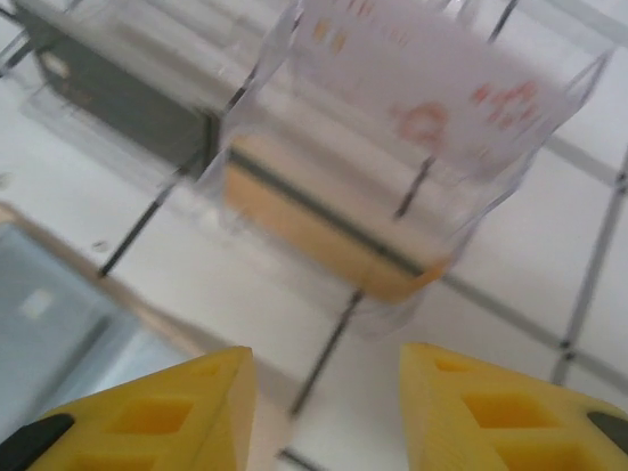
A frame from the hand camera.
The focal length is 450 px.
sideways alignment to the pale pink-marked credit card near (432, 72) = Right by 0.03 metres
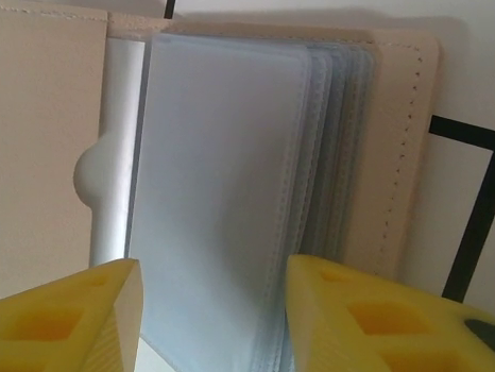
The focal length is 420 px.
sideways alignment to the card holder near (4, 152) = Left by 0.06 metres
